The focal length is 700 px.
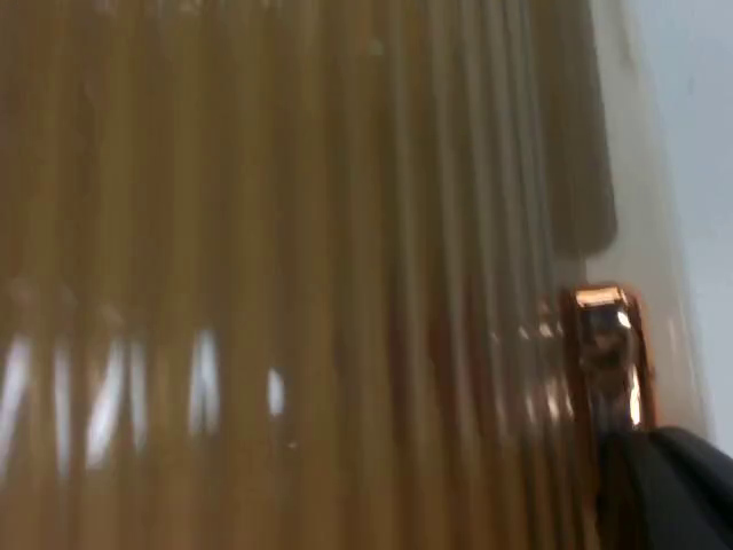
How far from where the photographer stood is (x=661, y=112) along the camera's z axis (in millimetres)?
278

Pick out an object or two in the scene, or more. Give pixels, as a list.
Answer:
- small copper handle [606, 350]

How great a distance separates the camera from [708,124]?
269mm

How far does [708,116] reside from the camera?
0.270m

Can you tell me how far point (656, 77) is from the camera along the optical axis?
0.281 meters

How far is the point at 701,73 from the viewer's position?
0.274 meters

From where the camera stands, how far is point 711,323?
25.8 cm

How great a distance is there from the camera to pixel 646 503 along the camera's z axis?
3.64 inches

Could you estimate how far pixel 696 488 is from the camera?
0.317ft
